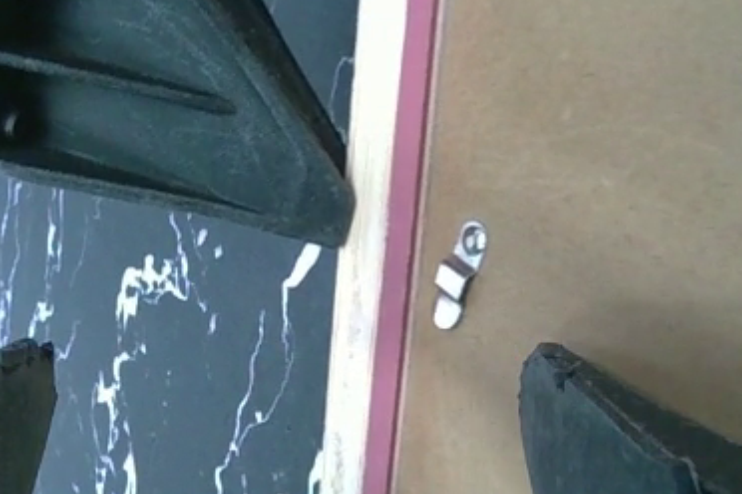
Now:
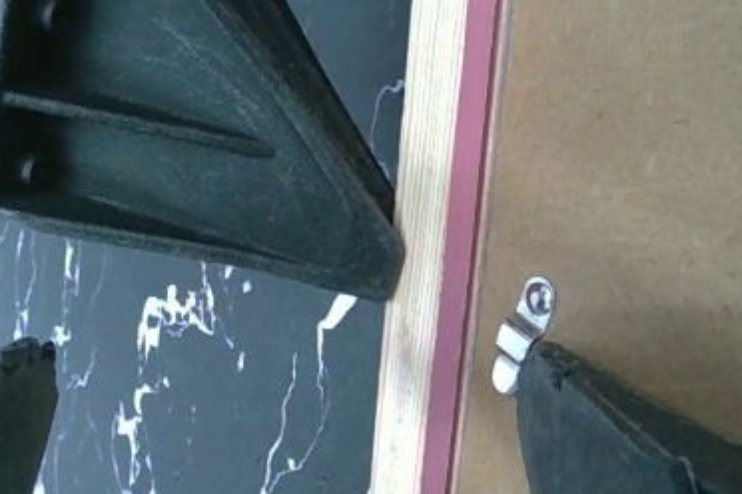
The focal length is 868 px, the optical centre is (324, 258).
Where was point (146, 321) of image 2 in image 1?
[124, 291]
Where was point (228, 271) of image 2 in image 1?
[200, 236]
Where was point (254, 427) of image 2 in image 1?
[225, 385]
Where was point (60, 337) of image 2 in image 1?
[43, 313]
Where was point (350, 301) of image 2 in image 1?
[311, 258]
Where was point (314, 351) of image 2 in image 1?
[279, 308]
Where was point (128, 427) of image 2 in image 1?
[107, 395]
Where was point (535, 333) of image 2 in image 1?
[469, 272]
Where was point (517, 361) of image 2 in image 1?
[455, 299]
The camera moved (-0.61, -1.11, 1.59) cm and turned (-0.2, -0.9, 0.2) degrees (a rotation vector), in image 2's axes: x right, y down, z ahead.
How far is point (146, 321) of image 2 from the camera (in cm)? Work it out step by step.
Same point in image 1: (124, 291)
Lens distortion: small
Without the rotation = (124, 291) rotated by (0.2, 0.9, -0.2) degrees = (138, 289)
Shift in y = 289 - 321 = -32 px
Pixels from centre = 289 - 258 = 31 px
Depth = (focal length × move down - pixels from centre × move ahead) / shift = (868 × (-1.11) - 31 × 1.59) / (-32) = (-963.48 - 49.29) / (-32) = -1012.77 / (-32) = 31.6 cm
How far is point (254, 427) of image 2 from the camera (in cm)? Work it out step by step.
Same point in image 1: (225, 385)
Lens distortion: small
Without the rotation = (225, 385) rotated by (0.2, 0.9, -0.2) degrees = (239, 382)
Shift in y = 382 - 427 = -45 px
Pixels from centre = 382 - 258 = 124 px
Depth = (focal length × move down - pixels from centre × move ahead) / shift = (868 × (-1.11) - 124 × 1.59) / (-45) = (-963.48 - 197.16) / (-45) = -1160.64 / (-45) = 25.8 cm
